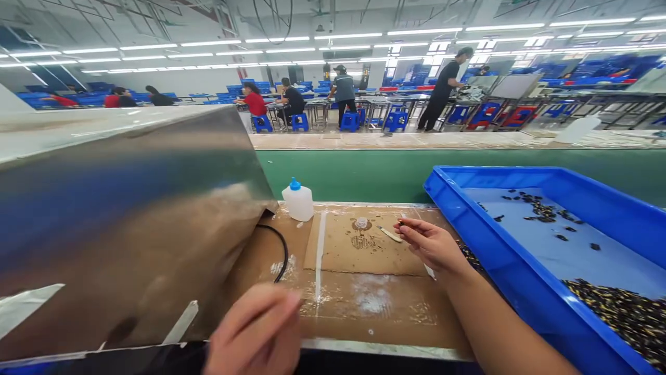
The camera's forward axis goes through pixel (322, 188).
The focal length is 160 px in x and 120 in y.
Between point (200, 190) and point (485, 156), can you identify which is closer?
point (200, 190)

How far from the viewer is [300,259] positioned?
407 mm

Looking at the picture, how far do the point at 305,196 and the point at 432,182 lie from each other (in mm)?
460

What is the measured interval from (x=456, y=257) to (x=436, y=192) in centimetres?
33.2

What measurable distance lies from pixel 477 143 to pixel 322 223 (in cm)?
132.4

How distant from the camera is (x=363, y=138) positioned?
3.893 feet

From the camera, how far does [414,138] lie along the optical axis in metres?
1.215

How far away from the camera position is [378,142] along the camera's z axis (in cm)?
111.3

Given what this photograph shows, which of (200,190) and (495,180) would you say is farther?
(495,180)

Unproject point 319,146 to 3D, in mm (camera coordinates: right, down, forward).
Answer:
(-17, -366, 1070)

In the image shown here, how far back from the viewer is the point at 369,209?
1.808 ft

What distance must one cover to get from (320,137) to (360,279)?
118.9 centimetres

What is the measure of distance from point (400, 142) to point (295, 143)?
29.07 inches

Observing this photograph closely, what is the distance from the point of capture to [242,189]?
36.0 cm

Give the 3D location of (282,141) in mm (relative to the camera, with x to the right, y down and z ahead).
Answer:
(-300, -473, 1228)

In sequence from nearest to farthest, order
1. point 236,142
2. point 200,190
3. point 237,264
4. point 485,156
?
point 200,190, point 236,142, point 237,264, point 485,156

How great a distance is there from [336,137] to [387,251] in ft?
3.566

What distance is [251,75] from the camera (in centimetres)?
595.9

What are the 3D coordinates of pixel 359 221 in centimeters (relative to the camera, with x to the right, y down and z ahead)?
(10.5, 12.3, 46.4)

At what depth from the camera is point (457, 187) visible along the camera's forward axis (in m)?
0.464

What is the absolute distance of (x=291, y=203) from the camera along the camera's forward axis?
442 millimetres

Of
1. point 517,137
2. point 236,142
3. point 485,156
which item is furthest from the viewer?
point 517,137

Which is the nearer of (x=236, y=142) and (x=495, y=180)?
(x=236, y=142)
